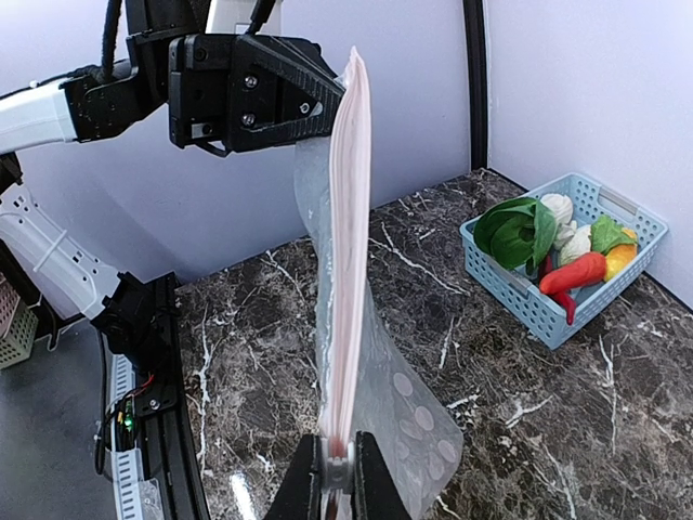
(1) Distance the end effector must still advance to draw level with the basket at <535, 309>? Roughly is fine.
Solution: 283 millimeters
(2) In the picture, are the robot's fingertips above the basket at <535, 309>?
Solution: No
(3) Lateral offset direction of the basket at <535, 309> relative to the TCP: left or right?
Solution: Right
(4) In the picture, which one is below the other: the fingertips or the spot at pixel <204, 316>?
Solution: The fingertips
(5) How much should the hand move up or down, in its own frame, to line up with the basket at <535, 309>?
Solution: Down 143 millimeters
